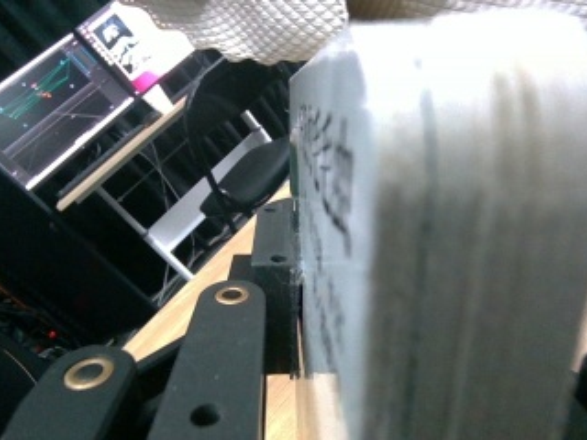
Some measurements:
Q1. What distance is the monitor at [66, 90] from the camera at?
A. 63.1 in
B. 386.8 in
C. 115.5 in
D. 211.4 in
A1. A.

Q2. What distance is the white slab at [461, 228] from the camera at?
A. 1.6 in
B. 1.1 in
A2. A.

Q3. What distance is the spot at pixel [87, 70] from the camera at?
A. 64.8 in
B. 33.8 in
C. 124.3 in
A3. A.

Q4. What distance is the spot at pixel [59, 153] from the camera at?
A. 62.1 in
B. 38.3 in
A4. A.

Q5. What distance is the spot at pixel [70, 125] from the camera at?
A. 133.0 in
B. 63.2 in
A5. B.

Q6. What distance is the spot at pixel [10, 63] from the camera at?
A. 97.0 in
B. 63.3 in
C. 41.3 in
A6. B.

